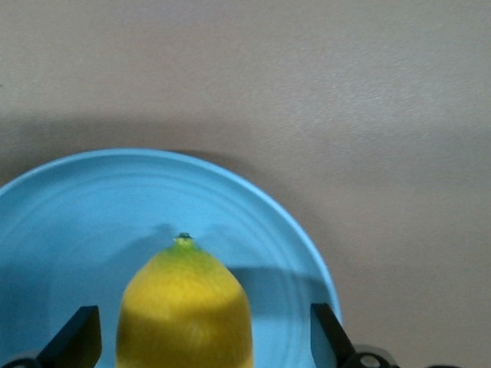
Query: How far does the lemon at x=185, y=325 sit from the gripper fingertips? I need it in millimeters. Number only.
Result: 32
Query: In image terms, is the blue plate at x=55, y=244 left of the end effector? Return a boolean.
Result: True
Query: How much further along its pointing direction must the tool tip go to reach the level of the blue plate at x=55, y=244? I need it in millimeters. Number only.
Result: 11
